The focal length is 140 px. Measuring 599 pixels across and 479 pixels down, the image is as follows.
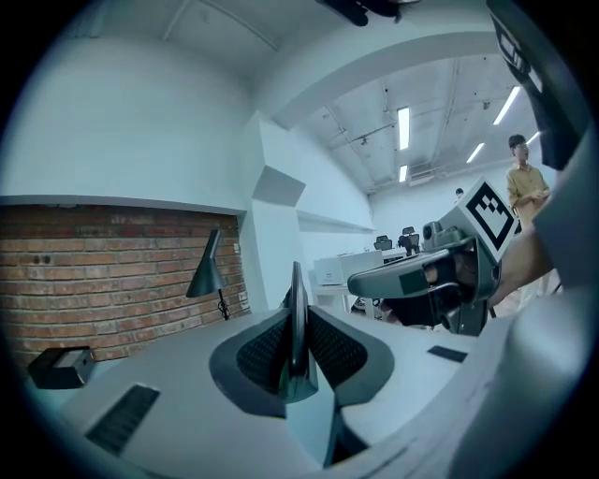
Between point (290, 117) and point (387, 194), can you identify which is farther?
point (387, 194)

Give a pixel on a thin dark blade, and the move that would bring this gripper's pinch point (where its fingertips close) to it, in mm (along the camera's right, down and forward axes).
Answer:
(297,313), offset (-9, 0, -19)

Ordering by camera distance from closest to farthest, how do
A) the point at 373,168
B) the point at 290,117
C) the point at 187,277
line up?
the point at 187,277, the point at 290,117, the point at 373,168

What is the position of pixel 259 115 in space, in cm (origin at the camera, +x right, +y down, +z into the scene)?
(-26.0, -80.8, 74.0)

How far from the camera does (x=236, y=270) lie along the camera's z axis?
31.46 inches

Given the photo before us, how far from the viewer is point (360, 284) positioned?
0.13 m

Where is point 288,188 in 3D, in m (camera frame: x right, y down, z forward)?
(-0.070, -0.331, 0.915)

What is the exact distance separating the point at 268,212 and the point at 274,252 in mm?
246

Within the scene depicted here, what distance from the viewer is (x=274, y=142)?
795mm

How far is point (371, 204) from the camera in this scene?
4.78 m

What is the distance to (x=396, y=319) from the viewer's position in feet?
0.46

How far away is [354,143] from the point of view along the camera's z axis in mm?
2363

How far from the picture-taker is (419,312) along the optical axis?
12.3 centimetres

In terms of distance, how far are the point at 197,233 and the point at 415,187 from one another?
5882 millimetres

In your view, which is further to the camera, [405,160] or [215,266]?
[405,160]

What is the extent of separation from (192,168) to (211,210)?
23.7cm

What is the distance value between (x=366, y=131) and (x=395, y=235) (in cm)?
353.7

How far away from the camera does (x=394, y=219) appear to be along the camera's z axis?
169.87 inches
